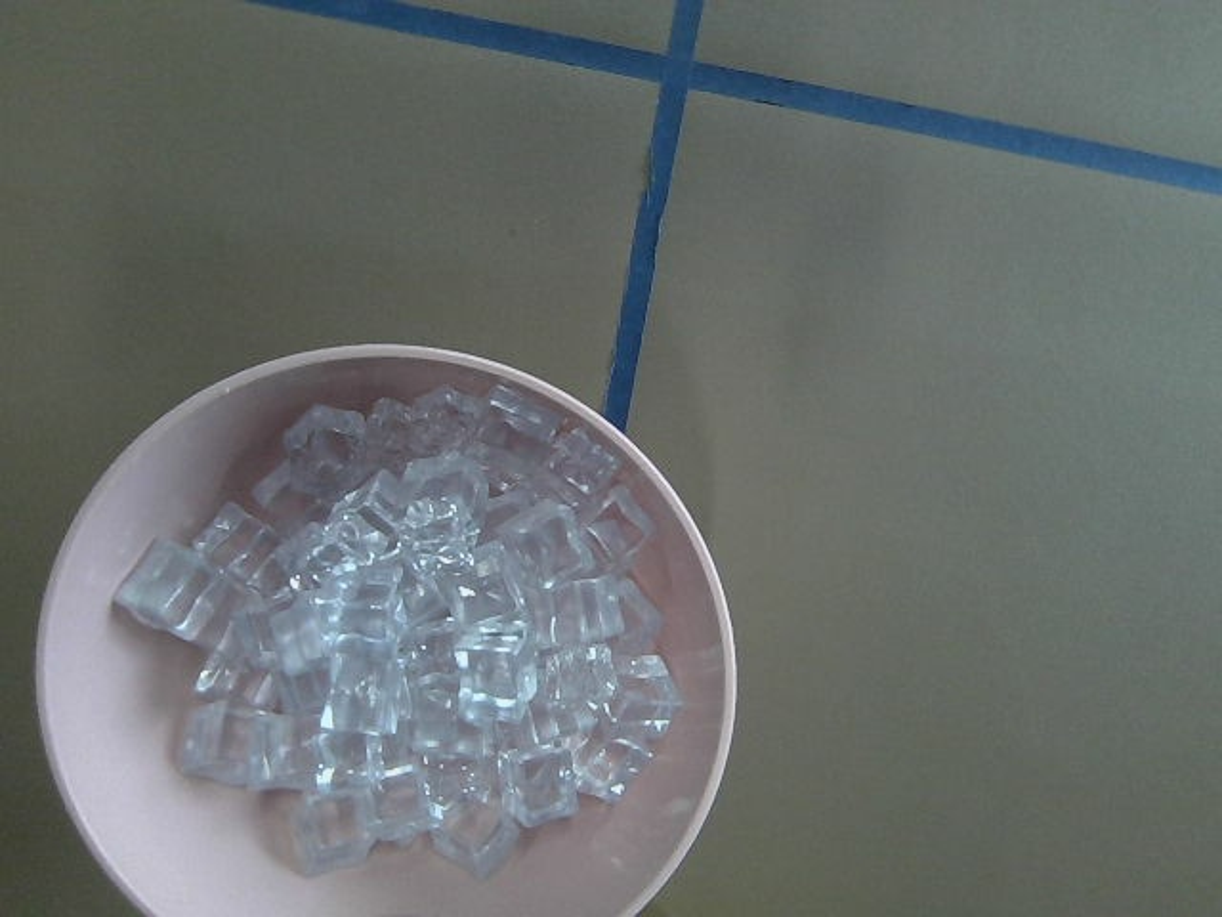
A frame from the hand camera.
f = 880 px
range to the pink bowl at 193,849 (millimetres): 287
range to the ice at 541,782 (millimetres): 307
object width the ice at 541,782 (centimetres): 2.6
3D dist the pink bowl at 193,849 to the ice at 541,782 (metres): 0.114
